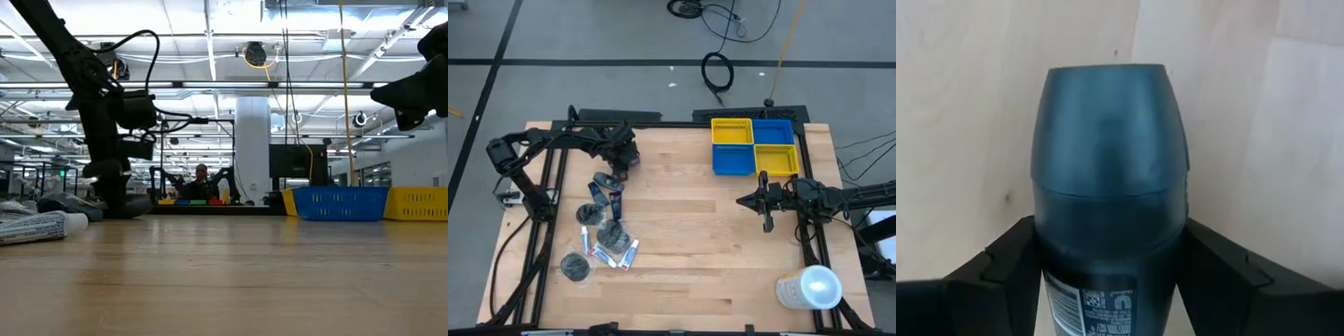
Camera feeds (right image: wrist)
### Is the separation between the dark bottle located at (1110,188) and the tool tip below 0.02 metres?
no

